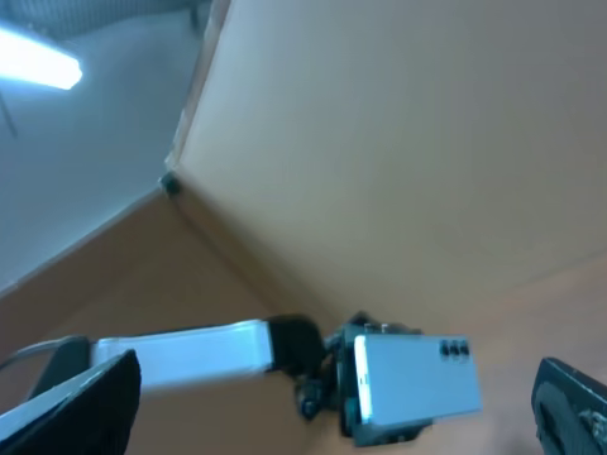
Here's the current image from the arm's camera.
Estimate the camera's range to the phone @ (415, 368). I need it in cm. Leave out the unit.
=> 35.9
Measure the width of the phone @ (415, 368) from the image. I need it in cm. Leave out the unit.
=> 6.9
